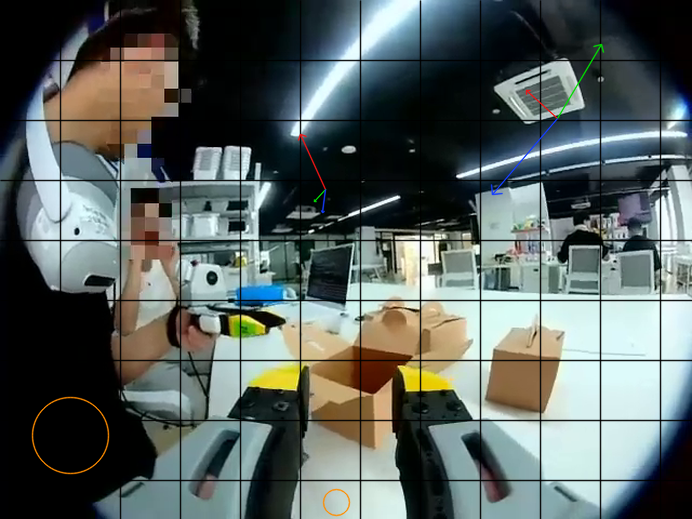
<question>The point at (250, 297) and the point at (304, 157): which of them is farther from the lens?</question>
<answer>The point at (304, 157).</answer>
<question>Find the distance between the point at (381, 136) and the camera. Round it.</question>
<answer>Around 2.9 meters.</answer>
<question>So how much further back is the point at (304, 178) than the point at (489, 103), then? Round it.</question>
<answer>That's about 2.4 meters.</answer>
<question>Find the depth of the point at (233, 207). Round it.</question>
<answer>Depth: 3.1 meters.</answer>
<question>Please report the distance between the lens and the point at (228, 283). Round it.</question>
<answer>2.0 meters from the camera.</answer>
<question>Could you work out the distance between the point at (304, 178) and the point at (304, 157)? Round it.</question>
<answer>Around 0.8 meters, point to point.</answer>
